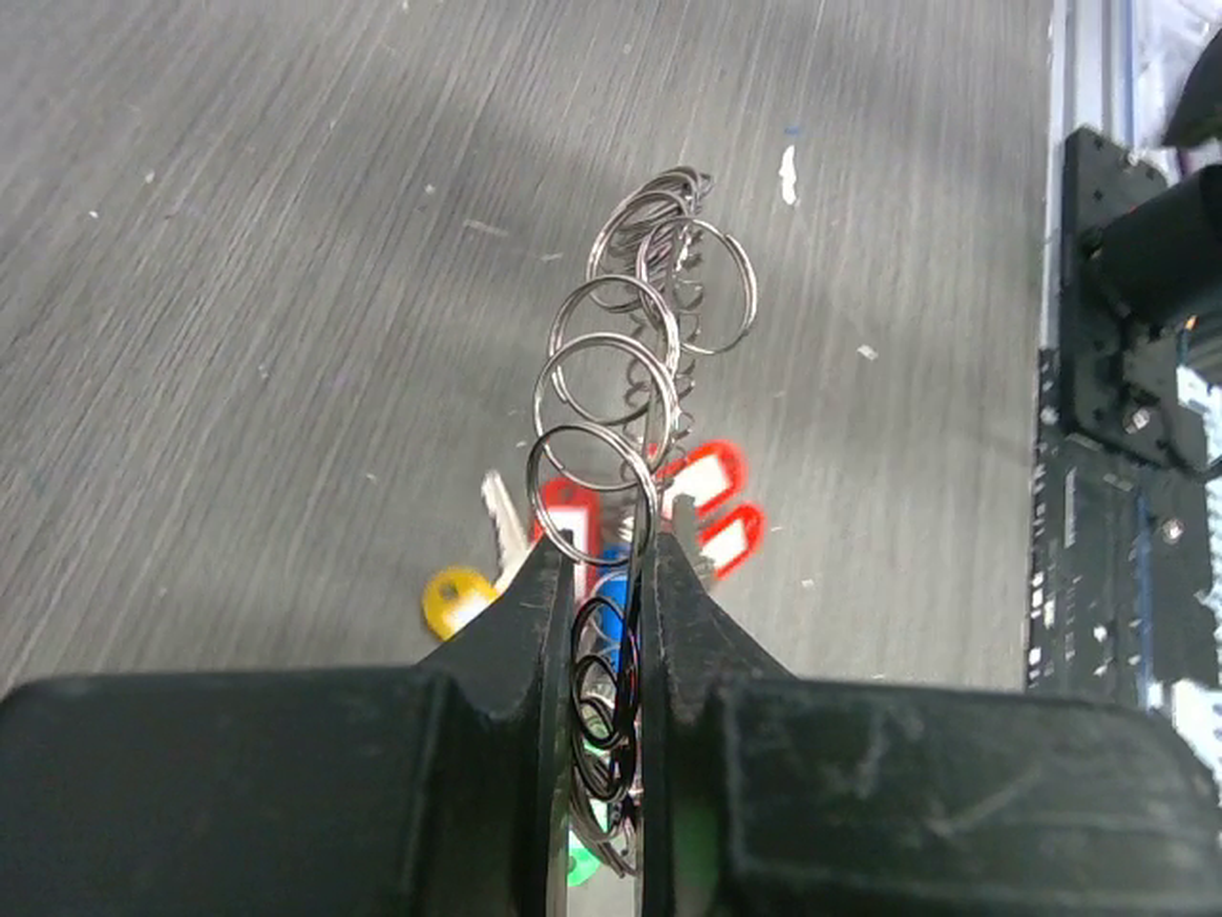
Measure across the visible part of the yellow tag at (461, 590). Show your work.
Physical span ≈ 2.2 cm
Endpoints: (427, 621), (480, 574)
Apparent span = √((480 - 427)² + (621 - 574)²) = 71 px
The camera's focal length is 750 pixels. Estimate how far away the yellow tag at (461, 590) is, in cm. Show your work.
Depth = focal length · physical span / apparent span = 750 · 2.2 / 71 = 23.2 cm
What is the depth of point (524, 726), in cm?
6.4
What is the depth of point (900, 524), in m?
0.306
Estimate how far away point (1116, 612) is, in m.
0.332
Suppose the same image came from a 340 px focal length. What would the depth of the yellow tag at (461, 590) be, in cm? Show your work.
Depth = focal length · physical span / apparent span = 340 · 2.2 / 71 = 10.5 cm
